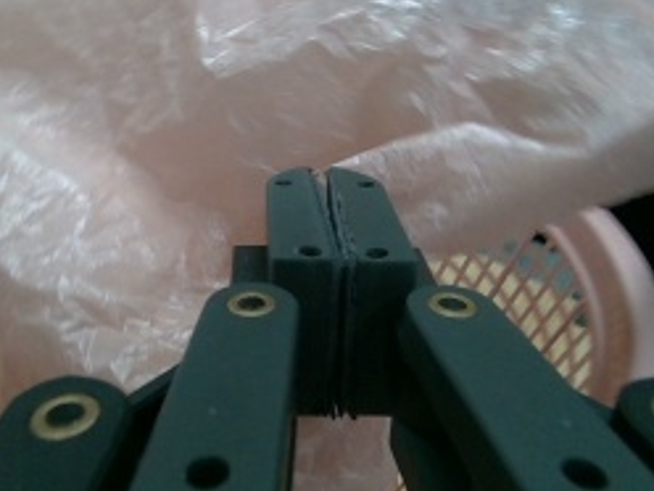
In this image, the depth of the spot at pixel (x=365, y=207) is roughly 0.105 m.
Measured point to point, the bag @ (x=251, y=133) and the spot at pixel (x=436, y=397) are 0.105 m apart.
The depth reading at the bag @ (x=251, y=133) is 0.154 m.
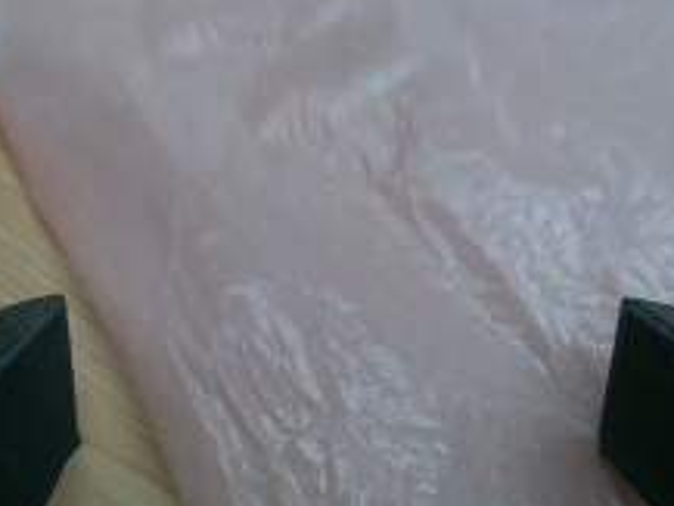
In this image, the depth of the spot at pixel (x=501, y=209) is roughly 0.134 m.
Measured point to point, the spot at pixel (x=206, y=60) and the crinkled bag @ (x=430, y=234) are 0.064 m apart.
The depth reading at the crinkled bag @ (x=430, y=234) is 0.130 m.
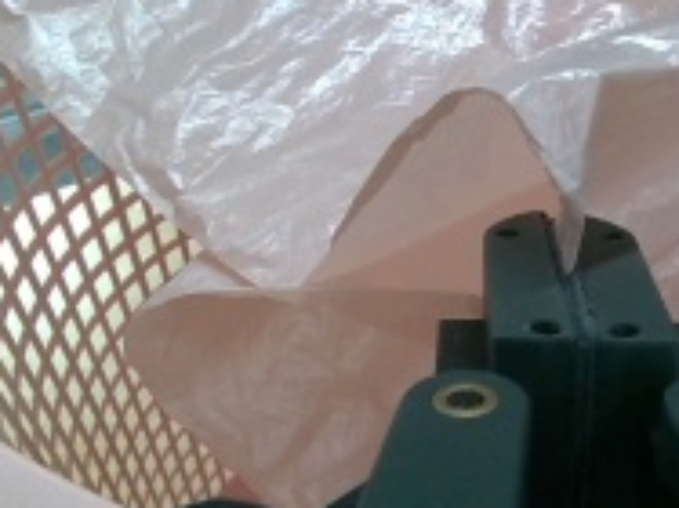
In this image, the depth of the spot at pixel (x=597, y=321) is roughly 0.088 m.
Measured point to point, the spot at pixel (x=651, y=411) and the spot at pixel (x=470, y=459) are 0.028 m apart.
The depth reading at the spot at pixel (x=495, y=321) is 0.090 m.
